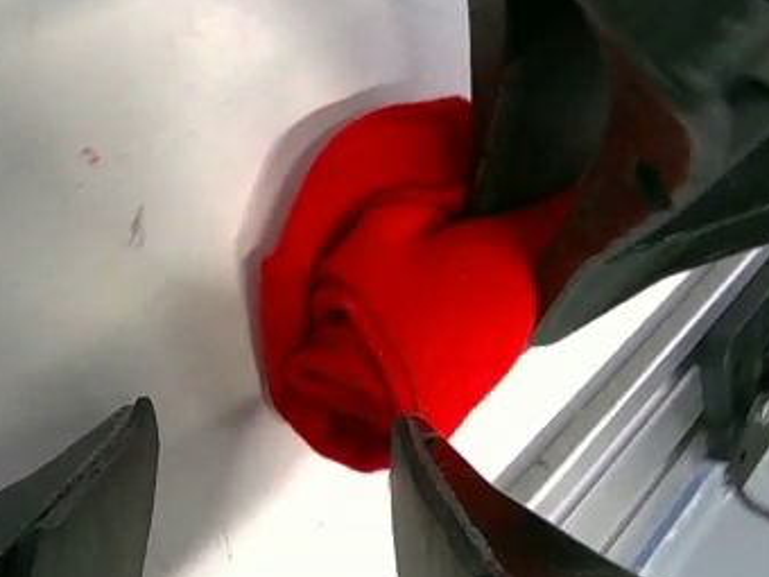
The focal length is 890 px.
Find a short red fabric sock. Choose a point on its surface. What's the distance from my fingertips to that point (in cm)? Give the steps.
Where the fingertips would meet: at (271, 430), depth ≈ 14.9 cm
Short red fabric sock: at (396, 302), depth ≈ 16.2 cm
Forward = object depth − fingertip depth = 16.2 − 14.9 = 1.3 cm
Right of the fingertips ≈ 2.2 cm
Down from the fingertips ≈ -2.2 cm
Straight-line distance = √(forward² + right² + down²) = √(1.3² + 2.2² + (-2.2)²) = 3.4 cm
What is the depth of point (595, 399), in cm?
27.7
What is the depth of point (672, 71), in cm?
8.4
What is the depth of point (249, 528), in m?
0.18
